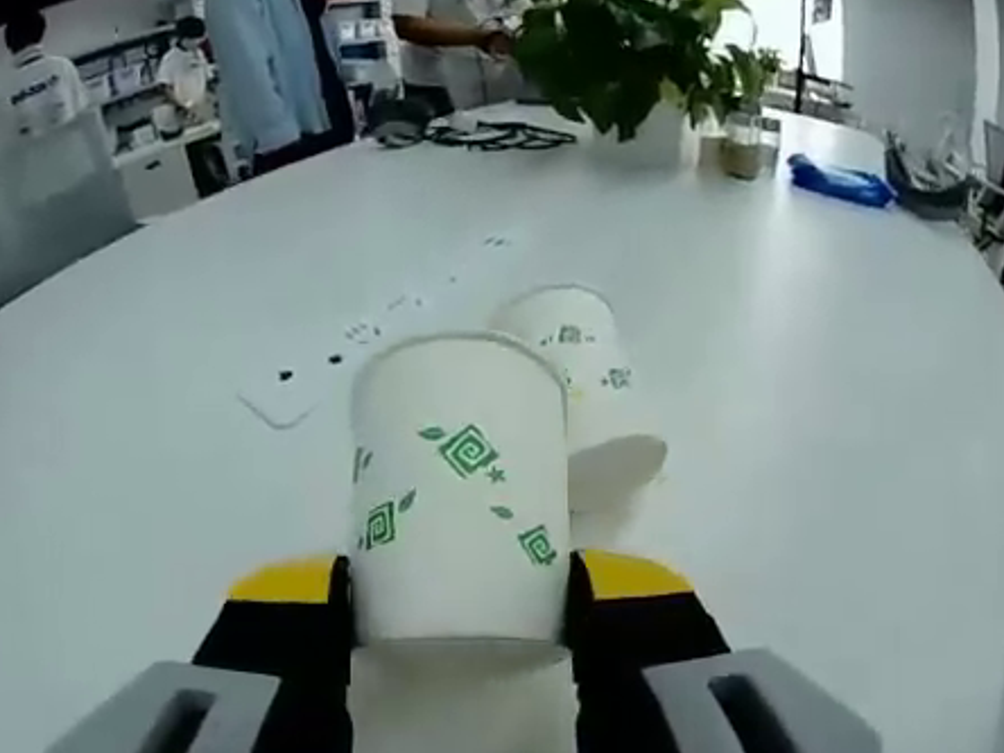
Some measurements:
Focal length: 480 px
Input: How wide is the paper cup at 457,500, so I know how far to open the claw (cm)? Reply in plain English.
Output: Edge to edge, the paper cup at 457,500 spans 5.1 cm.
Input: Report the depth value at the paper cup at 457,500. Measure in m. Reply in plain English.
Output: The distance from the camera to the paper cup at 457,500 is 0.098 m.
